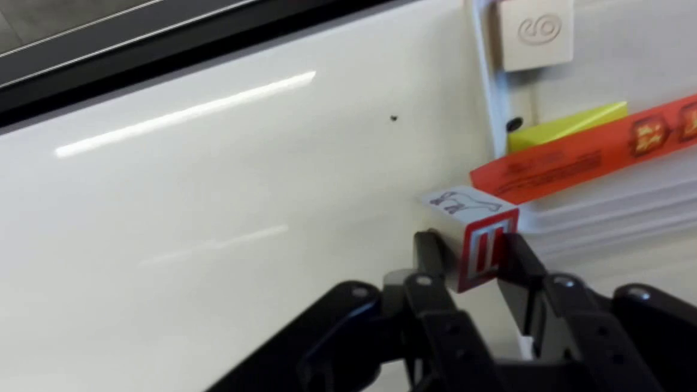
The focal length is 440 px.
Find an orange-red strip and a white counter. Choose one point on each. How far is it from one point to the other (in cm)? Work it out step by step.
Orange-red strip: at (618, 147), depth ≈ 22.7 cm
White counter: at (251, 204), depth ≈ 29.1 cm
Offset in the image plane ≈ 21.1 cm
Depth offset = 29.1 − 22.7 = 6.4 cm
Total distance = √(offset in the image plane² + depth offset²) = √(21.1² + 6.4²) = 22.0 cm
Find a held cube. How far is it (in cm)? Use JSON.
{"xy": [473, 225], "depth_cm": 15.3}
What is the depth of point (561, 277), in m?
0.128
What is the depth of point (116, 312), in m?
0.338
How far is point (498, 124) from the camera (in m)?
0.236
